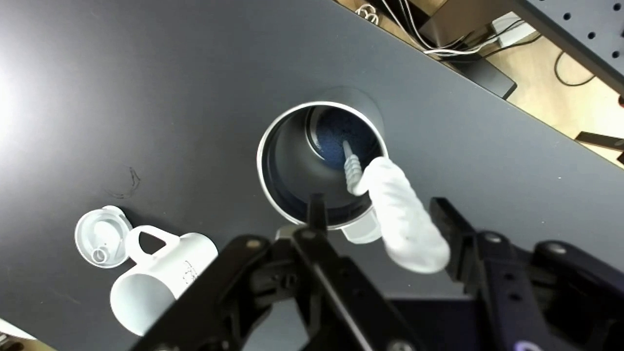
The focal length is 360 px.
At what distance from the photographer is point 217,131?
1.537ft

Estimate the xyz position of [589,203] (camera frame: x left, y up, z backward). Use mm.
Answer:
(-330, -31, -429)

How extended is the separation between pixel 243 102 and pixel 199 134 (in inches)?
3.00

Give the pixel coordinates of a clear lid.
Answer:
[103,238]

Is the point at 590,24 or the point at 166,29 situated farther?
the point at 166,29

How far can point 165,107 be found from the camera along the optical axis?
47.0cm

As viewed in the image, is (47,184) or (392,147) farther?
(47,184)

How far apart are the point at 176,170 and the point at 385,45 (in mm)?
317

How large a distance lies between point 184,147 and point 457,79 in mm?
354

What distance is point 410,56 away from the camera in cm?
41.4

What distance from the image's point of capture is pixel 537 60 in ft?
3.53

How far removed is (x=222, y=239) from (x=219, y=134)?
0.15 m

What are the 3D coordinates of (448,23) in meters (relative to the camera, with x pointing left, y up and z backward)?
(-0.374, 0.428, -0.996)

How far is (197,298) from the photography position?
9.2cm

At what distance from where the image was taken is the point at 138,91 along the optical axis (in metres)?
0.47

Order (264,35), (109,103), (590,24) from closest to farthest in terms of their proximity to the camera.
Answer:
(590,24) → (264,35) → (109,103)

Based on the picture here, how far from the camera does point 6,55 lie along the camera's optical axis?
0.48 meters

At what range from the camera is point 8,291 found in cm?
58.9
